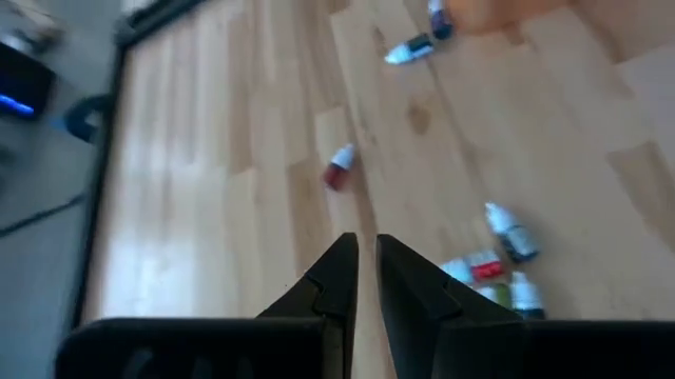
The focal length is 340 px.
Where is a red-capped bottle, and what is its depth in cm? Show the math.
Position in the image: (335, 174)
Edges: (329, 187), (351, 144)
Apparent size = sqrt((351 - 329)**2 + (187 - 144)**2) = 48 px
Actual size ~ 4.8 cm
Depth = focal length * actual size / apparent size = 340 * 4.8 / 48 = 34.0 cm
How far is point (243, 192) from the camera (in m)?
0.390
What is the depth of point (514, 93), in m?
0.295
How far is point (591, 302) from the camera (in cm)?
22.1
